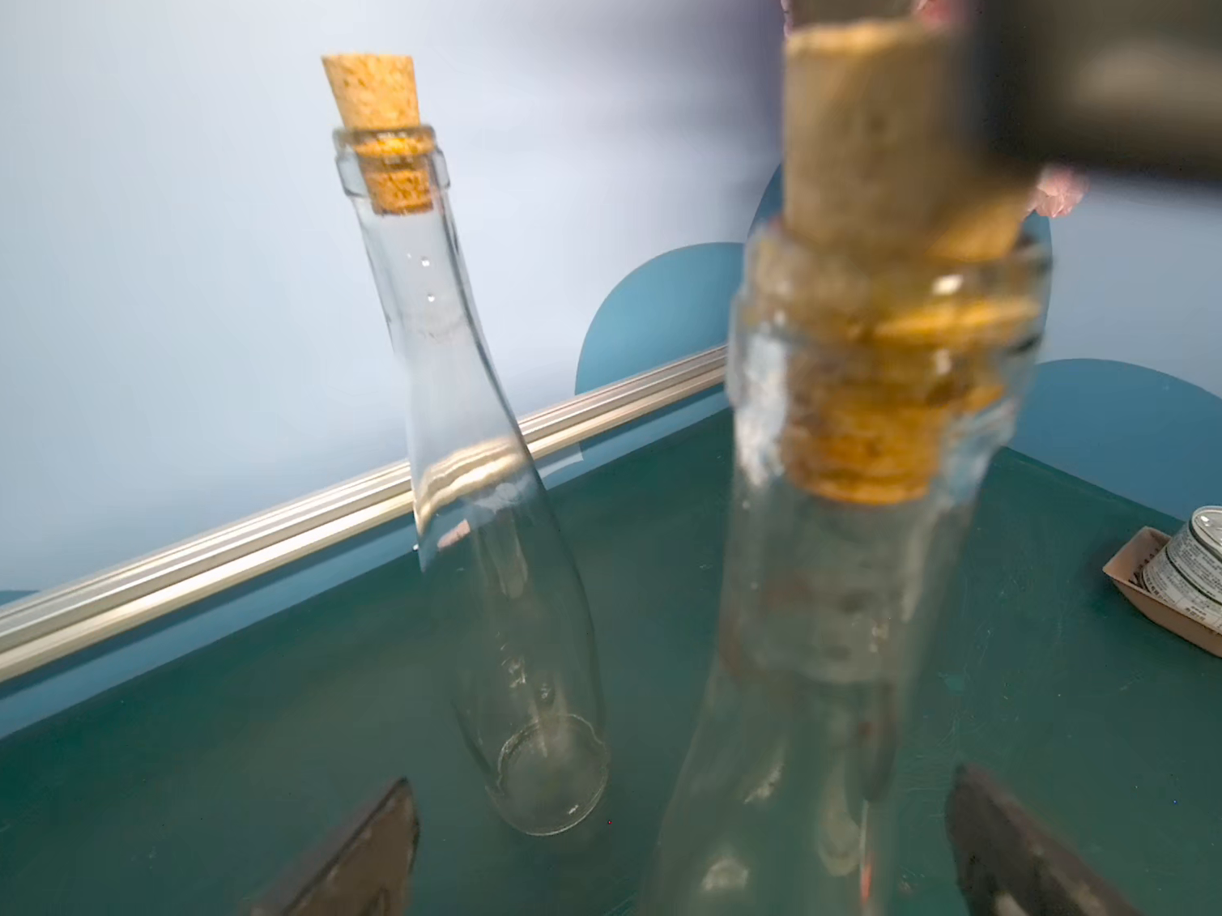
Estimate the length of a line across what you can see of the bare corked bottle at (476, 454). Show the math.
True size ≈ 32.8 cm
Edge pixels: (396, 56), (552, 833)
Apparent size = √((552 - 396)² + (833 - 56)²) = 793 px
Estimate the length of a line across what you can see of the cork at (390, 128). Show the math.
True size ≈ 1.8 cm
Edge pixels: (351, 140), (419, 121)
Apparent size = √((419 - 351)² + (140 - 121)²) = 71 px
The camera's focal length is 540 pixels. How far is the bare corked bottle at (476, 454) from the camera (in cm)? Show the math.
Distance from the camera = focal length · true size / apparent size = 540 · 32.8 / 793 = 22.3 cm
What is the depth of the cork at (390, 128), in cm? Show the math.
Distance from the camera = focal length · true size / apparent size = 540 · 1.8 / 71 = 13.7 cm
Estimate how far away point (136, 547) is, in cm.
38.3
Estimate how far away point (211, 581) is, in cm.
37.4
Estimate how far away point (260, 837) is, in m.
0.30
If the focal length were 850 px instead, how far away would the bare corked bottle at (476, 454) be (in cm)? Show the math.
Distance from the camera = focal length · true size / apparent size = 850 · 32.8 / 793 = 35.2 cm
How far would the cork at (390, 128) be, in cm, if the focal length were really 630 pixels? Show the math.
Distance from the camera = focal length · true size / apparent size = 630 · 1.8 / 71 = 16.0 cm
